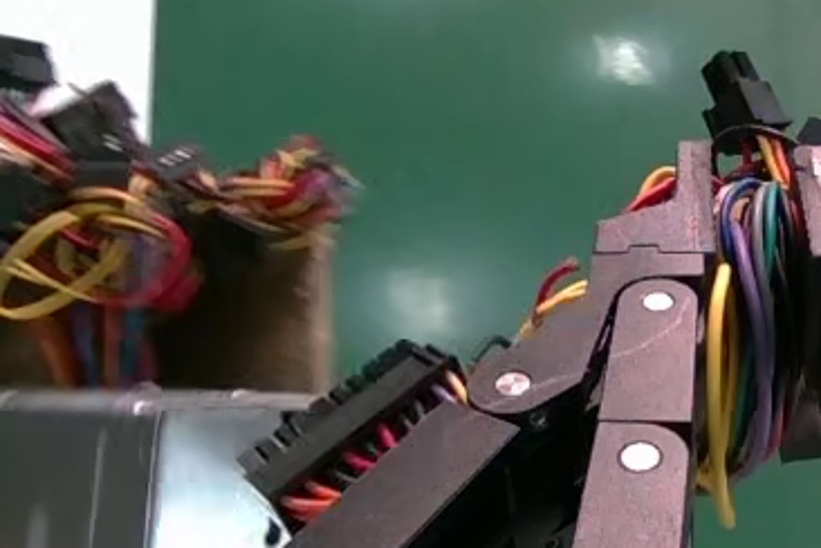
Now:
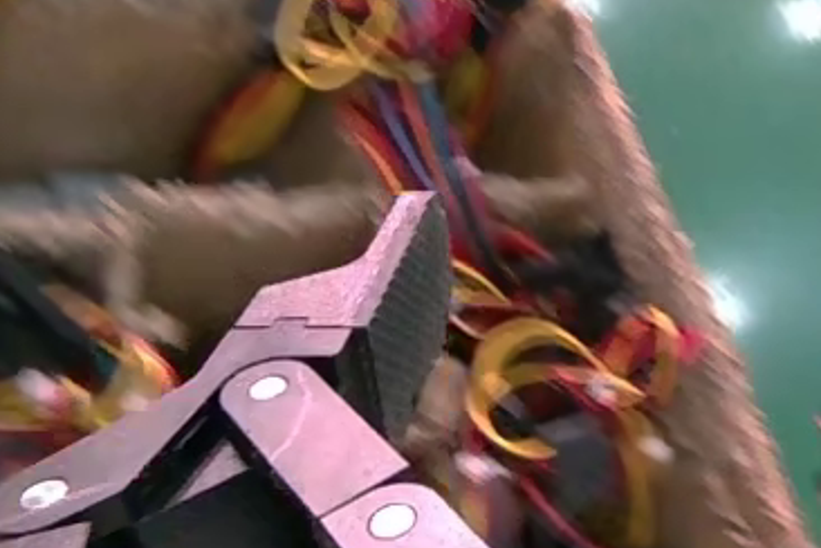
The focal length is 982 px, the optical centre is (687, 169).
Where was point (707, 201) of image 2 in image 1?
[445, 244]
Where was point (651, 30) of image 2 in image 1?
[452, 58]
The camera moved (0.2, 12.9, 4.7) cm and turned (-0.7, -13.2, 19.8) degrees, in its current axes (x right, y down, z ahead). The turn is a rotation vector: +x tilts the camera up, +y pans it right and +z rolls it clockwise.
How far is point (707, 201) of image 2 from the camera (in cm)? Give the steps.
In image 1: (445, 244)
Lens distortion: small
Corrected for the turn = (445, 244) rotated by (0.7, 13.2, -19.8) degrees = (708, 268)
Disparity in y = 268 − 201 = 67 px
Pixels from centre = 268 − 169 = 99 px
Depth = (focal length × move down − pixels from centre × move ahead) ÷ disparity = (982 × 12.9 − 99 × 4.7) ÷ 67 = (12667.8 − 465.3) ÷ 67 = 12202.5 ÷ 67 = 182.1 cm
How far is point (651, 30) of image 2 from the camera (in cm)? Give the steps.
In image 1: (452, 58)
Lens distortion: small
Corrected for the turn = (452, 58) rotated by (0.7, 13.2, -19.8) degrees = (653, 95)
Disparity in y = 95 − 30 = 65 px
Pixels from centre = 95 − 169 = -74 px
Depth = (focal length × move down − pixels from centre × move ahead) ÷ disparity = (982 × 12.9 − (-74) × 4.7) ÷ 65 = (12667.8 − (-347.8)) ÷ 65 = 13015.6 ÷ 65 = 200.2 cm
